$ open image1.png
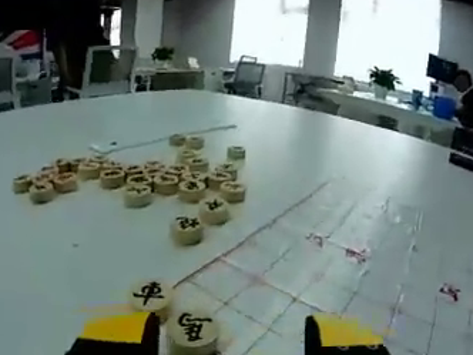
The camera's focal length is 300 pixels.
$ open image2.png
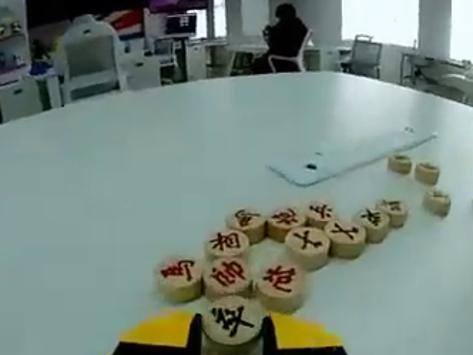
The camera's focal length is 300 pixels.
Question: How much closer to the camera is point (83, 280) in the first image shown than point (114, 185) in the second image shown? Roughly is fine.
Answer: 10 cm

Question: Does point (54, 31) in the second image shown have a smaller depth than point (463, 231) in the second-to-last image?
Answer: no

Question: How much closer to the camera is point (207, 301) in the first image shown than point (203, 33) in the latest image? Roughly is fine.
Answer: 571 cm

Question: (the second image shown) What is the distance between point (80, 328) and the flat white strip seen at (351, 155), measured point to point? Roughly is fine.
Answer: 30 cm

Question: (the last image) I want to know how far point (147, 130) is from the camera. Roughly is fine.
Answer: 41 cm

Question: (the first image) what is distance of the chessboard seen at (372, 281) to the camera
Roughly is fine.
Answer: 19 cm

